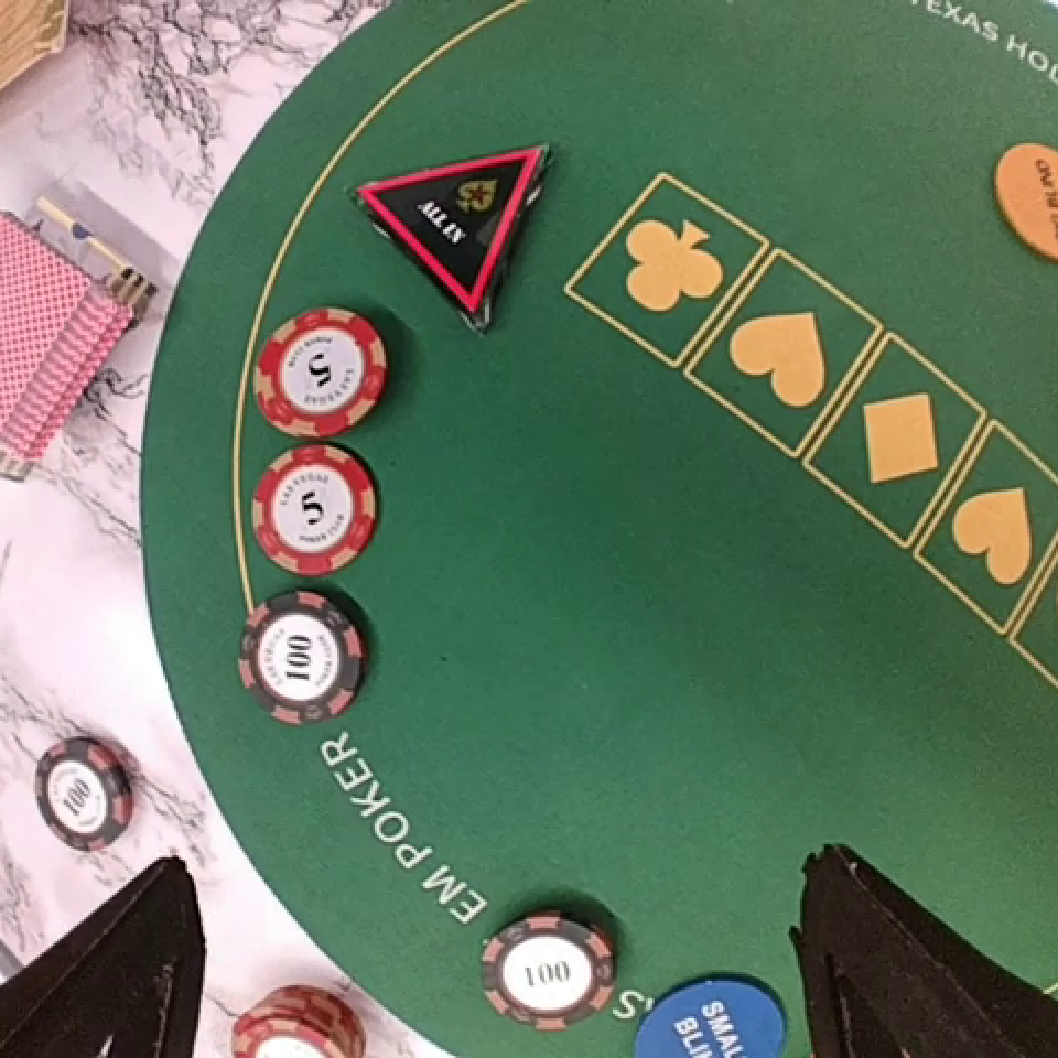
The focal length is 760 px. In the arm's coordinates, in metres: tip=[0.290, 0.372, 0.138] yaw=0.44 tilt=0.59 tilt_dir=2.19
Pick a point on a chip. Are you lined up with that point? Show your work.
Chip: pixel (549, 968)
Where the gripper would land: (551, 755)
Error right in the picture ≈ 0.000 m
Error up in the picture ≈ -0.065 m
Picture right, in the arm's axes = (cos(yaw), sin(yaw)) = (cos(0.44), sin(0.44)) = (0.905, 0.426)
Picture up, in the arm's axes = (-sin(yaw), cos(yaw)) = (-0.426, 0.905)
Move = error right × picture right + error up × picture up = 0.000 × (0.905, 0.426) + (-0.065) × (-0.426, 0.905) = (0.028, -0.059) m
Target = tip + move = (0.290, 0.372) + (0.028, -0.059) = (0.318, 0.313) m
Distance to move = √(0.028² + (-0.059)²) = 0.065 m
Lined up (within 0.02 m)? 0.065 ≥ 0.02, so no
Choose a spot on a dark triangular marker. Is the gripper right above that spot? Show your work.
Dark triangular marker: pixel (457, 214)
Where the gripper would land: (551, 755)
Error right in the picture ≈ -0.025 m
Error up in the picture ≈ 0.164 m
Picture right, in the arm's axes = (cos(yaw), sin(yaw)) = (cos(0.44), sin(0.44)) = (0.905, 0.426)
Picture up, in the arm's axes = (-sin(yaw), cos(yaw)) = (-0.426, 0.905)
Move = error right × picture right + error up × picture up = -0.025 × (0.905, 0.426) + 0.164 × (-0.426, 0.905) = (-0.092, 0.138) m
Target = tip + move = (0.290, 0.372) + (-0.092, 0.138) = (0.198, 0.510) m
Distance to move = √((-0.092)² + 0.138²) = 0.166 m
Lined up (within 0.02 m)? 0.166 ≥ 0.02, so no
